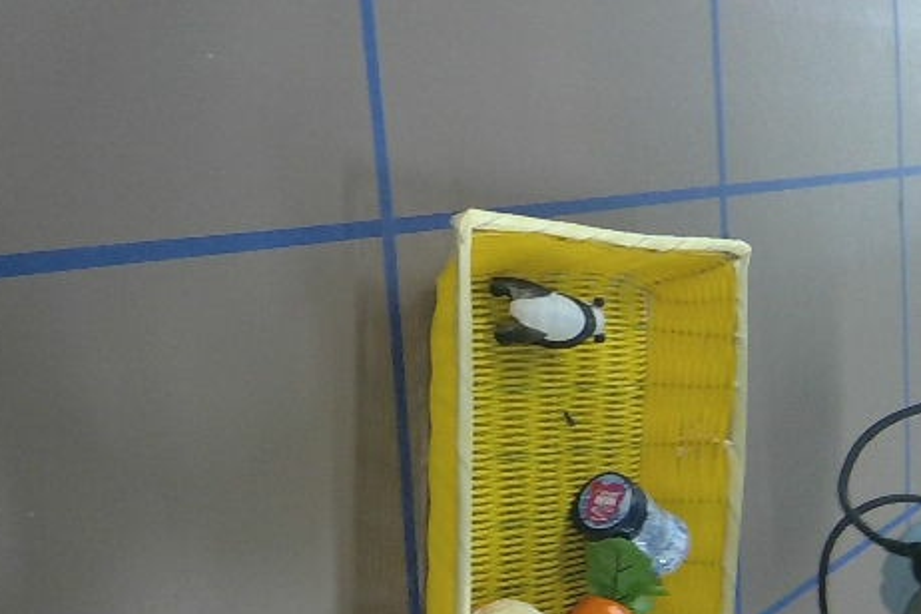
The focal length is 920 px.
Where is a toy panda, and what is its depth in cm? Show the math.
Position in the image: (557, 321)
Endpoints: (545, 345), (549, 289)
Apparent size = √((549 − 545)² + (345 − 289)²) = 56 px
Real size ≈ 3.6 cm
Depth = focal length × real size ÷ apparent size = 920 × 3.6 ÷ 56 = 59.1 cm
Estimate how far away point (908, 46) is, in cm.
105.6
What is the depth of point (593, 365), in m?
0.682
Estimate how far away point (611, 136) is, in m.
0.693
